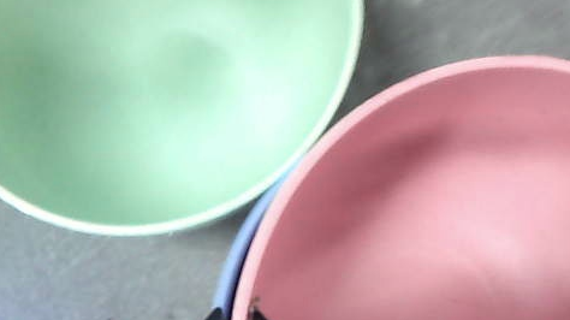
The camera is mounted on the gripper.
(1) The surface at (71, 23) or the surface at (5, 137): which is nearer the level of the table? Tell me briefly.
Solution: The surface at (71, 23) is lower.
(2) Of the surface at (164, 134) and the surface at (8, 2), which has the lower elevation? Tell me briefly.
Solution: The surface at (164, 134) is lower.
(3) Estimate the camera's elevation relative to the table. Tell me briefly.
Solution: It's 23.4 centimeters up.
